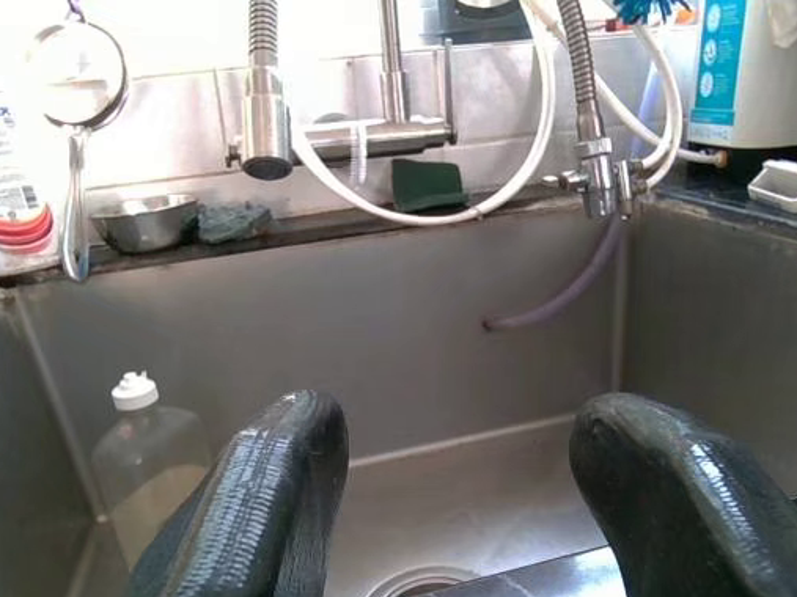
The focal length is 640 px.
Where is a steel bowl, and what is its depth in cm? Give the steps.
Location: (137, 227)
Edges: (99, 231), (197, 218)
Apparent span = √((197 - 99)² + (231 - 218)²) = 99 px
Real span ≈ 7.1 cm
Distance from the camera = focal length · real span / apparent span = 640 · 7.1 / 99 = 45.9 cm
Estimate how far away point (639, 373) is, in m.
0.59
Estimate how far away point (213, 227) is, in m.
0.49
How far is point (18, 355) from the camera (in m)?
0.46
